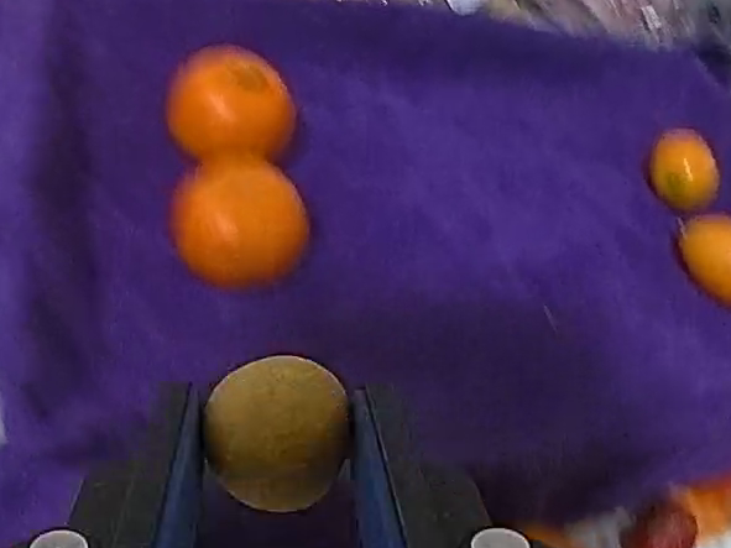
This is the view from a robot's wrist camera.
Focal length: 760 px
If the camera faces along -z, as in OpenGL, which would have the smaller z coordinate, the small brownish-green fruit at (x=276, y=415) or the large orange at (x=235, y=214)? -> the large orange
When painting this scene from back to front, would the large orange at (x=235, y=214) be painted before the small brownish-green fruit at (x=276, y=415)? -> yes
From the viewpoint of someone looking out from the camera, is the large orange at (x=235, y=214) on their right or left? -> left
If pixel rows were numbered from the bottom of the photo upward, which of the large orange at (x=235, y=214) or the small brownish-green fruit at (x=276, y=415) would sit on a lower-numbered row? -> the small brownish-green fruit
